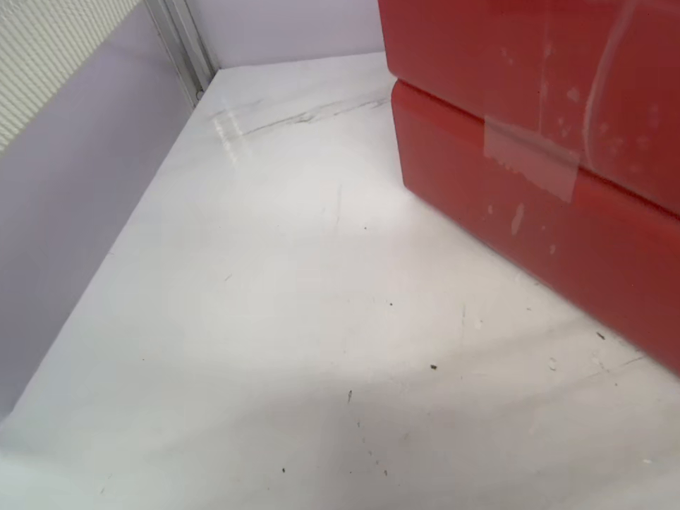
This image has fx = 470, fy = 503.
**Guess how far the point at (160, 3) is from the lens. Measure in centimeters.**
It's 46.2 centimeters away.

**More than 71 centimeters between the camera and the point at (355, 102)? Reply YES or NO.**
NO

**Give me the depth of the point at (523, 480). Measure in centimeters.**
About 19.3 centimeters.

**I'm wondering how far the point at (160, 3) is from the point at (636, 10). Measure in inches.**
Around 17.4 inches.

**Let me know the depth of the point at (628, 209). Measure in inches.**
Somewhere near 6.9 inches.

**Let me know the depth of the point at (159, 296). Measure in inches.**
12.1 inches.

